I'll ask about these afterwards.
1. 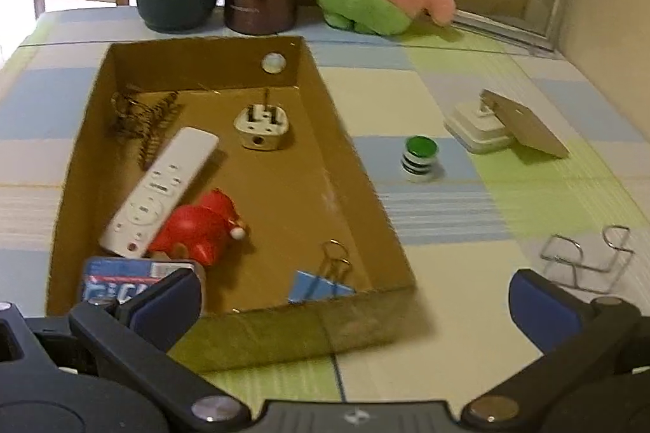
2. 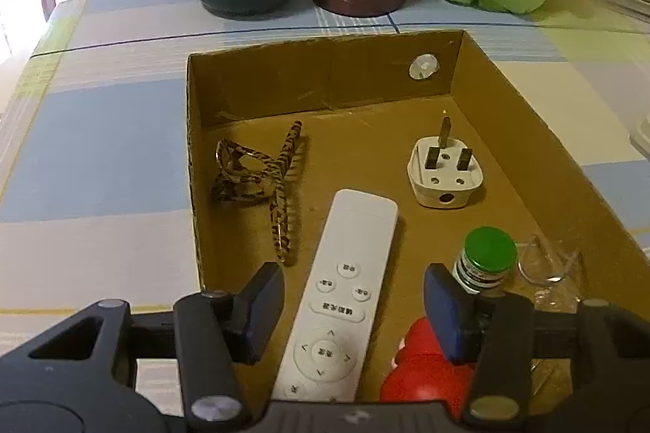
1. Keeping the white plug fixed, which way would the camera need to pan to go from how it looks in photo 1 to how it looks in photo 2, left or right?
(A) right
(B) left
B
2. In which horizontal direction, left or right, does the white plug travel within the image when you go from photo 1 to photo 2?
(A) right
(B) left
A
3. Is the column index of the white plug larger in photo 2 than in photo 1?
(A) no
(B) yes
B
